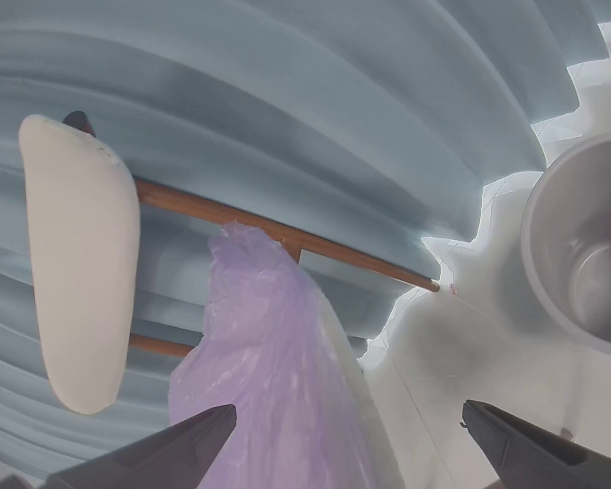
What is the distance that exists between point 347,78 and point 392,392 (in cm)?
64.8

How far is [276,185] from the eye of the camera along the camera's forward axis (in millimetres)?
368

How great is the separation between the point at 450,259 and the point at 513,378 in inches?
12.32

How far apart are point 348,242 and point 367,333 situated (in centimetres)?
31.4

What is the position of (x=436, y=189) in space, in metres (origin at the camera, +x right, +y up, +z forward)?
(0.236, 0.108, 0.408)

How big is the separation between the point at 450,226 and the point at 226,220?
0.415m

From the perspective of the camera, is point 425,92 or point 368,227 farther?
point 368,227

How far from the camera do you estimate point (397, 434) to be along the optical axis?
16.89 inches

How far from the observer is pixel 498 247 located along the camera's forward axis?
1.422 feet

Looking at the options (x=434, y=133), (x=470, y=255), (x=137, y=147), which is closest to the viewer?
(x=137, y=147)

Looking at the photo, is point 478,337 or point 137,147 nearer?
point 137,147

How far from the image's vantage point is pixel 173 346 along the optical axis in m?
0.432

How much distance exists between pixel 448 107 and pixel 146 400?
85.9 centimetres

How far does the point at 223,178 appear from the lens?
337 mm

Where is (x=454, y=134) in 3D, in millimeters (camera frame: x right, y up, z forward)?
(242, 196, 354)

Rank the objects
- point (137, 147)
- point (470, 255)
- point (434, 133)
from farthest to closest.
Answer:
point (470, 255) → point (434, 133) → point (137, 147)

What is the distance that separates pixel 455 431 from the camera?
329mm

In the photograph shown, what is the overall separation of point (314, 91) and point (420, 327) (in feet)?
1.757

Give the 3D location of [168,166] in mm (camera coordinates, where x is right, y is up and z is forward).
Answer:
(-182, 107, 307)

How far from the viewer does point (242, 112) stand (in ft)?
0.955

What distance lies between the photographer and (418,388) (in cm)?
45.2

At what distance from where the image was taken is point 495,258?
1.413 ft

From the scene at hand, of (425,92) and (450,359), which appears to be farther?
(450,359)
